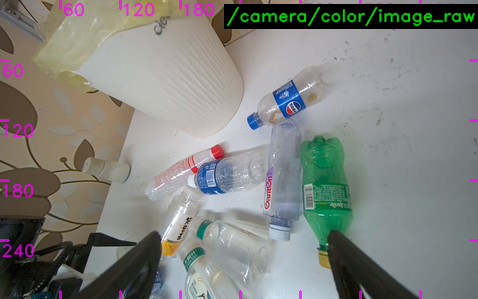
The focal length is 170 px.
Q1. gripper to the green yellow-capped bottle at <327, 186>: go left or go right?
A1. right

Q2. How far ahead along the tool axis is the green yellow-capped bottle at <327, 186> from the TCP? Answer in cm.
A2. 10.7

